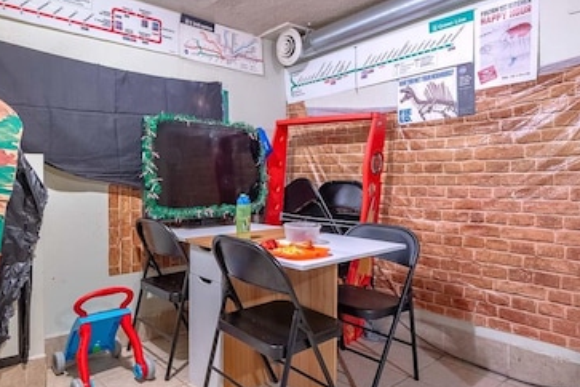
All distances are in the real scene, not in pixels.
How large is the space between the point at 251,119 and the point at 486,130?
171 cm

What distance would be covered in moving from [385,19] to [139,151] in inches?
74.0

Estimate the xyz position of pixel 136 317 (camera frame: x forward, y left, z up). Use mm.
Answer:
(2566, 1052, -840)

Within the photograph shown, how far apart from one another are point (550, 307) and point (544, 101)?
3.61 feet

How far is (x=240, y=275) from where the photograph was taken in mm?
1762

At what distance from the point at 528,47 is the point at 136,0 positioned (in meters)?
2.38

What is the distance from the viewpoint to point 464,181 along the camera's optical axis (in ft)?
8.88

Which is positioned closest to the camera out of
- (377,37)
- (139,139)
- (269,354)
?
(269,354)

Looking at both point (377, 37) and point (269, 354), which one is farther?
point (377, 37)

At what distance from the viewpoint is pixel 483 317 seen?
8.60 ft

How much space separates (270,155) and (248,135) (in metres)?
0.25

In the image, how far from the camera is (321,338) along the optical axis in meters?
1.68

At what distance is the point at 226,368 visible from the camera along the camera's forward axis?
2.01 metres

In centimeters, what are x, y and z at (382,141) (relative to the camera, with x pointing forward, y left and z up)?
(289, -58, 34)

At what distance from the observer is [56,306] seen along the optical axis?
224cm

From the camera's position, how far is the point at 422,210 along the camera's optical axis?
9.46 feet

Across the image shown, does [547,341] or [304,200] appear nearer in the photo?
[547,341]

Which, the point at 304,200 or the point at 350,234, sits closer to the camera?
the point at 350,234

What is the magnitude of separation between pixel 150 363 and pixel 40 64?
1840 mm

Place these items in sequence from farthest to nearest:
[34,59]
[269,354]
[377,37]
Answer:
[377,37]
[34,59]
[269,354]

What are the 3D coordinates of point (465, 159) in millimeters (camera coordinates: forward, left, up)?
(2702, -1029, 202)

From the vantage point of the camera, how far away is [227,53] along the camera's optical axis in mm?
3259

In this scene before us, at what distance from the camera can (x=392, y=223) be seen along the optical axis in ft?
9.92
